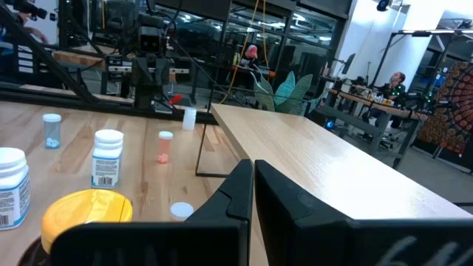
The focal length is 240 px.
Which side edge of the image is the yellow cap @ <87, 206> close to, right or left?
left

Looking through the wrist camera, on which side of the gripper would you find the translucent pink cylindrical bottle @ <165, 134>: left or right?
left

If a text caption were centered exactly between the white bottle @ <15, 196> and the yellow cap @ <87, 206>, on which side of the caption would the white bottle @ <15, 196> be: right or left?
left

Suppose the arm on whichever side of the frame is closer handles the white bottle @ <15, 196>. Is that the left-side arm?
yes

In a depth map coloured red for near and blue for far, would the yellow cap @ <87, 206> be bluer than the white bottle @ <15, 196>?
no

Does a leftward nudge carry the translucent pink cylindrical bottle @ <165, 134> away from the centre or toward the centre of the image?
away from the centre

